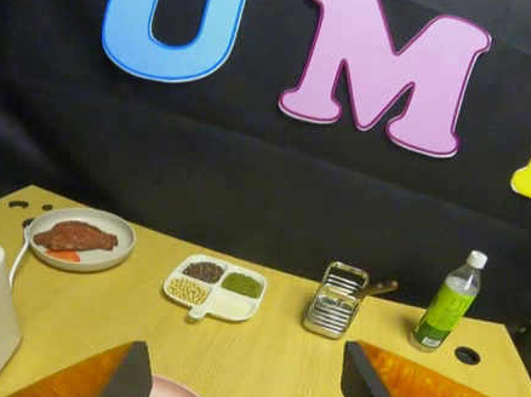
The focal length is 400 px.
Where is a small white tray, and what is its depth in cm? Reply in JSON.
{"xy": [226, 305], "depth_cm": 61.9}
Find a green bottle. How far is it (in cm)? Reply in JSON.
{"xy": [463, 285], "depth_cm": 56.0}
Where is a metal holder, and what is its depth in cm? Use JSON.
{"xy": [333, 305], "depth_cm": 60.0}
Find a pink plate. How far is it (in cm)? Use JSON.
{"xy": [177, 396], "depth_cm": 39.7}
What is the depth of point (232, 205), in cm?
81.8
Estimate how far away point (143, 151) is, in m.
0.81
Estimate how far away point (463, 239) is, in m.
0.77
